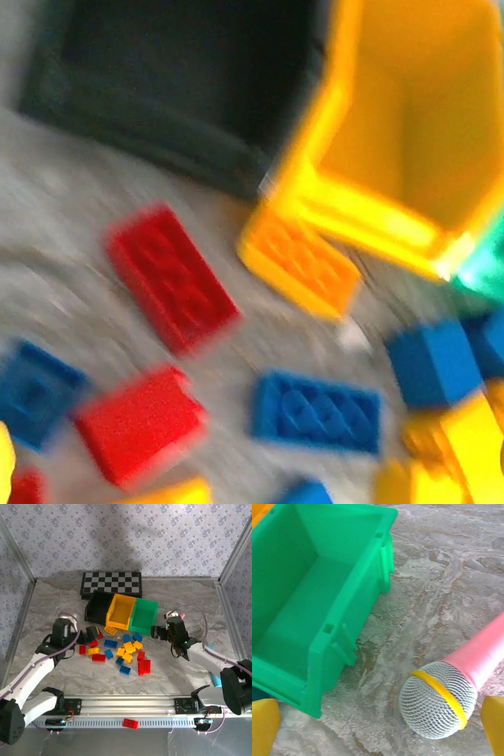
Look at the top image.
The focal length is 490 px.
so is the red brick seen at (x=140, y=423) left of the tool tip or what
yep

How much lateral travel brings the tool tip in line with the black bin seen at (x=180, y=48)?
left by 1.7 inches

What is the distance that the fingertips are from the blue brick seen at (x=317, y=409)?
5.9 inches

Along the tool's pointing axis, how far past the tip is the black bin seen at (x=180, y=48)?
9.5 inches

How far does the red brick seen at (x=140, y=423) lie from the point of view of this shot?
7.3 inches

